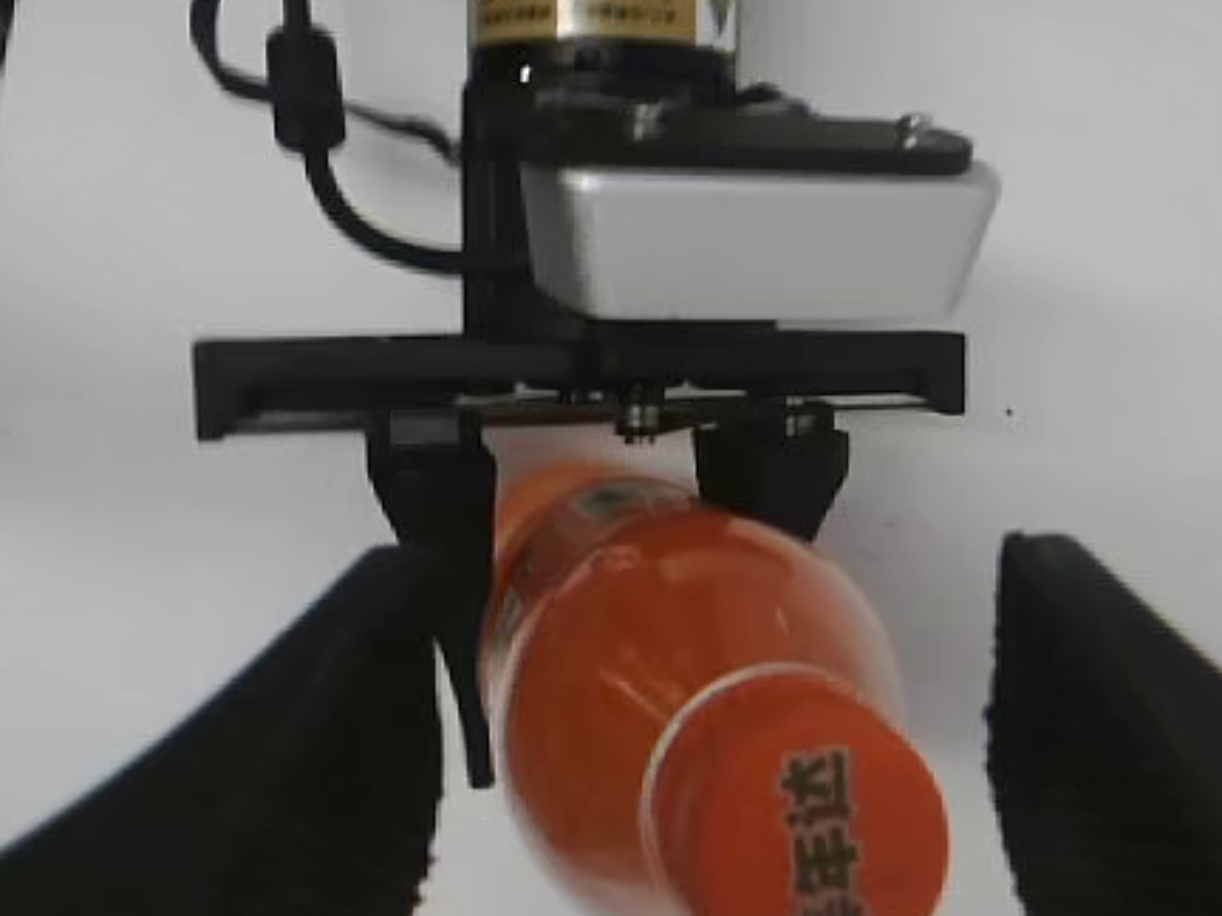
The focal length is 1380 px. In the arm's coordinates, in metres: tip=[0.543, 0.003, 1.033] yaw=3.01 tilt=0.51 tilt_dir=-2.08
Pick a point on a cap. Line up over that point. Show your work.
Cap: at (804, 829)
Going straight down, the gripper lands at: (600, 555)
Error right in the image ~ 0.013 m
Error up in the image ~ -0.022 m
Image right, in the arm's axes = (cos(yaw), sin(yaw)) = (cos(3.01), sin(3.01)) = (-0.991, 0.131)
Image up, in the arm's axes = (-sin(yaw), cos(yaw)) = (-0.131, -0.991)
Move = error right * image right + error up * image up = 0.013 * (-0.991, 0.131) + (-0.022) * (-0.131, -0.991) = (-0.010, 0.024) m
New position = tip + move = (0.543, 0.003) + (-0.010, 0.024) = (0.533, 0.027) m
Distance to move = sqrt((-0.010)**2 + 0.024**2) = 0.026 m
Lined up already (within 0.02 m)? 0.026 >= 0.02, so no
